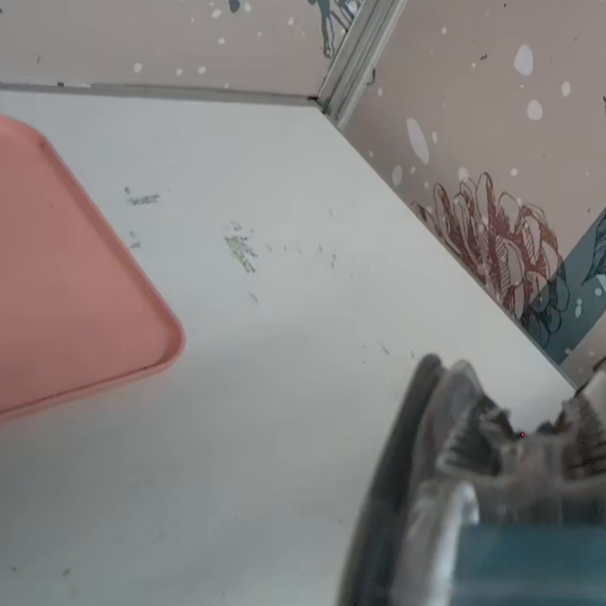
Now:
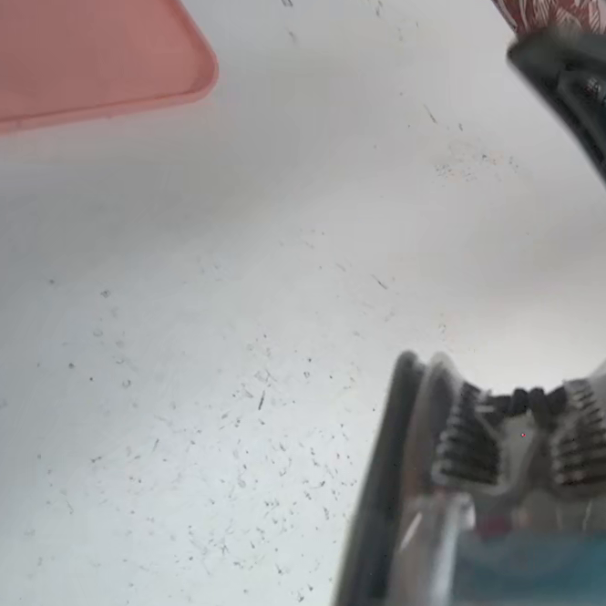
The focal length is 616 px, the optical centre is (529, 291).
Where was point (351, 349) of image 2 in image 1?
[311, 596]
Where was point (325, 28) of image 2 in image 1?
[284, 286]
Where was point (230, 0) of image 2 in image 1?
[197, 275]
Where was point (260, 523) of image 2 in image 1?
out of view
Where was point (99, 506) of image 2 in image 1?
out of view
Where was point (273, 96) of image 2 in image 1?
[236, 354]
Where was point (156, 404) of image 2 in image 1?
out of view
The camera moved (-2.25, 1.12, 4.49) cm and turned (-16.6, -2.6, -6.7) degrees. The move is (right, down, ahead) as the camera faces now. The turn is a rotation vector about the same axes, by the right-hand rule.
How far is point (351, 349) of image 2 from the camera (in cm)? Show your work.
Match in image 1: (311, 596)
Lens distortion: small, but non-square pixels can throw off triangulation
Estimated depth ≈ 41.0 cm
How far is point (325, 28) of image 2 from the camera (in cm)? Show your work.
Match in image 1: (284, 286)
Lens distortion: small, but non-square pixels can throw off triangulation
Estimated depth ≈ 53.2 cm
